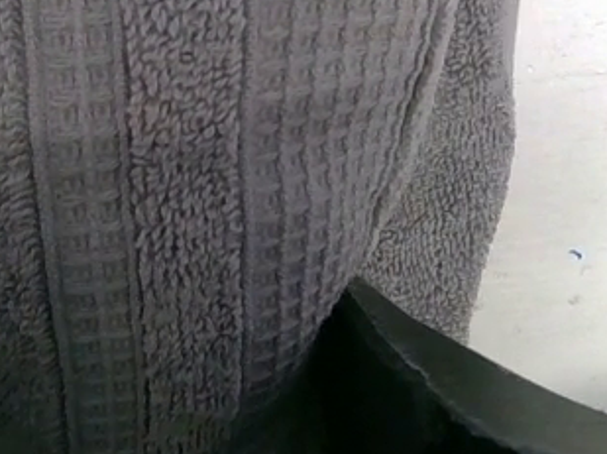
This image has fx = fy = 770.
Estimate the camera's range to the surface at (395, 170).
4.3 inches.

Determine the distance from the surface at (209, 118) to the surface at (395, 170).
1.2 inches.

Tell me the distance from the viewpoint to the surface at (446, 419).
3.1 inches.

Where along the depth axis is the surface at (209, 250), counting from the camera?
3.8 inches.

